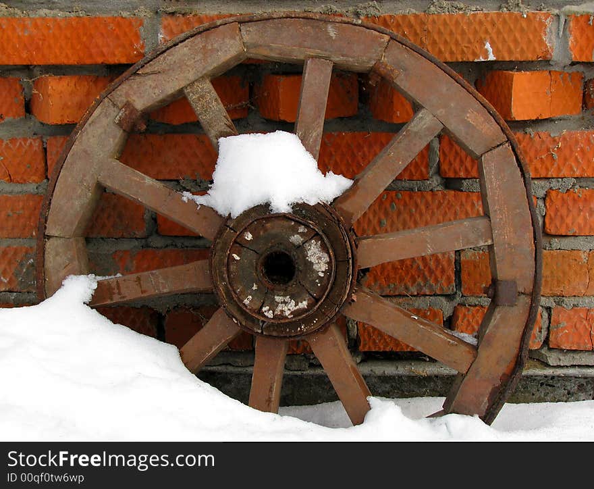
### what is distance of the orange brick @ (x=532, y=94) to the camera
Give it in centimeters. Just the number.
126.5

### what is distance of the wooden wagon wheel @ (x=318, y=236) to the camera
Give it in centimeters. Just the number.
115.0

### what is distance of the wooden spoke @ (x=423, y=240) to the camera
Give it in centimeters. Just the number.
117.2

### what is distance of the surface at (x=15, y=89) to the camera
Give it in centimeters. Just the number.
129.7

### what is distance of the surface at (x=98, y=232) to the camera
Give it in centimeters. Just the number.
132.8

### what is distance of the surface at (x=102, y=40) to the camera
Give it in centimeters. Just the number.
125.8

